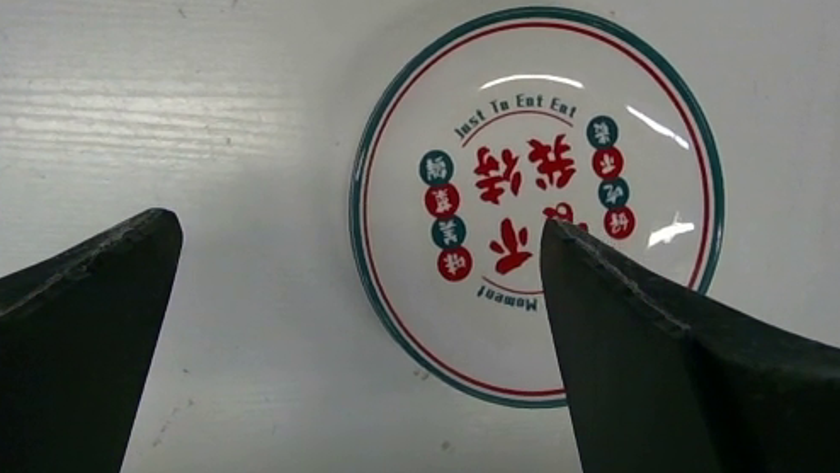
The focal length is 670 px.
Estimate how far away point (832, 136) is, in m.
0.397
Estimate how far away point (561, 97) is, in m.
0.356
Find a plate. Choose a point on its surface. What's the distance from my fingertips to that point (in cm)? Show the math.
Where the fingertips would meet: at (355, 230), depth ≈ 14.9 cm
Plate: at (536, 114), depth ≈ 35.3 cm
Ahead = object depth − fingertip depth = 35.3 − 14.9 = 20.4 cm
Right of the fingertips ≈ 8.7 cm
Down from the fingertips ≈ -3.8 cm
Total distance = √(ahead² + right² + down²) = √(20.4² + 8.7² + (-3.8)²) = 22.5 cm
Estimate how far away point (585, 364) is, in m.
0.116
